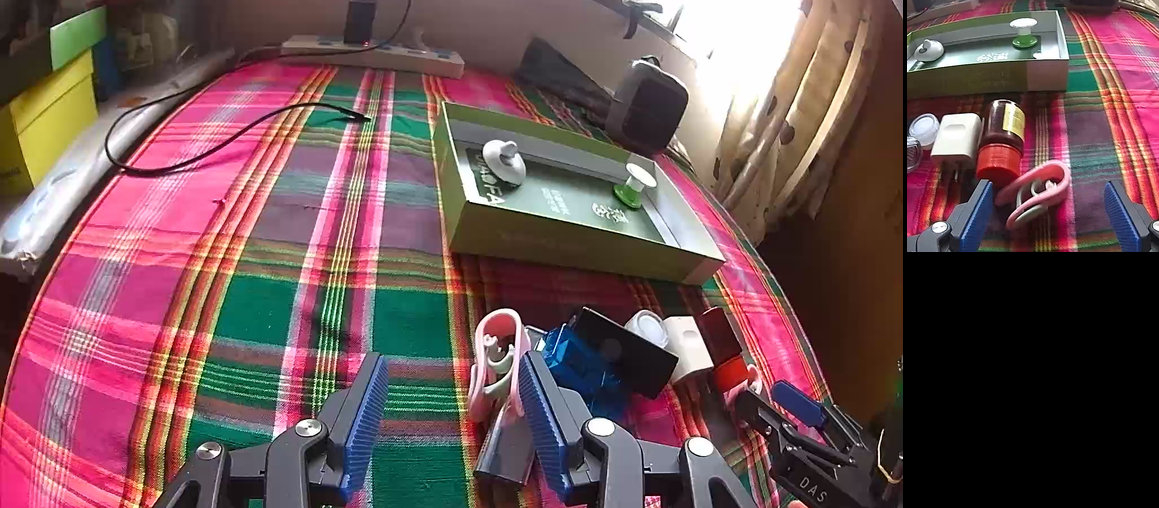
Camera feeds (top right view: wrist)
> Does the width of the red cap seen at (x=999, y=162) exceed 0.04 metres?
no
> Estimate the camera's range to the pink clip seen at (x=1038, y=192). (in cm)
13 centimetres
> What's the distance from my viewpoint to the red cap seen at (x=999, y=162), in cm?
12 centimetres
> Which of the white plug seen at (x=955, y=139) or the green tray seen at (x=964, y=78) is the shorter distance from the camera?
the white plug
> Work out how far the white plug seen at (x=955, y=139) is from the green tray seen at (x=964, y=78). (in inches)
3 inches
